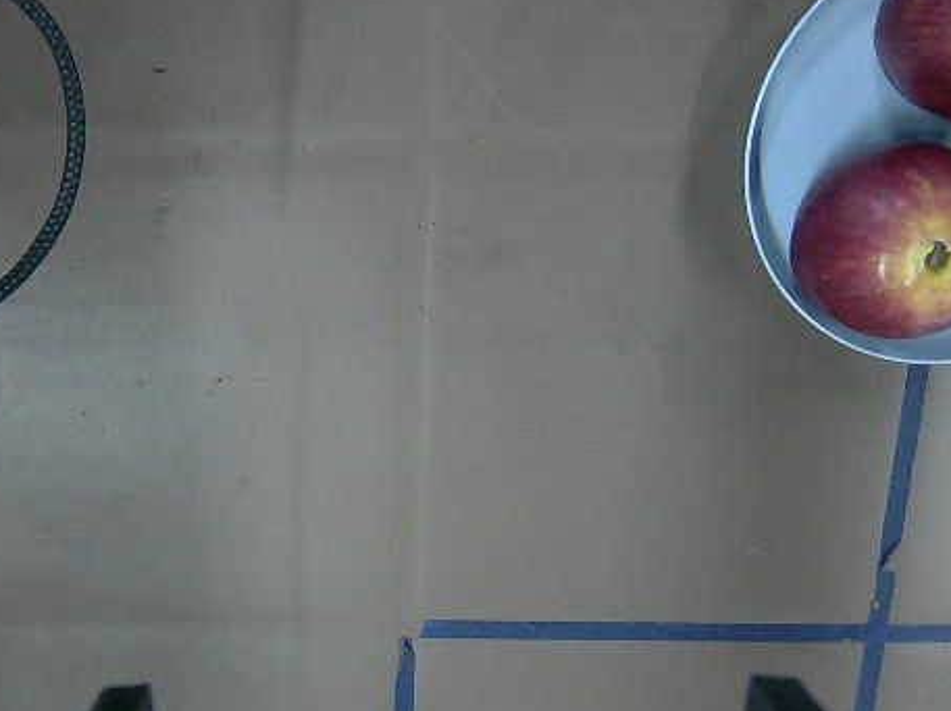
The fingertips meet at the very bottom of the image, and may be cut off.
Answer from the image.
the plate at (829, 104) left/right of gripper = right
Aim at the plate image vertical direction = up
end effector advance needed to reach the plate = 0.28 m
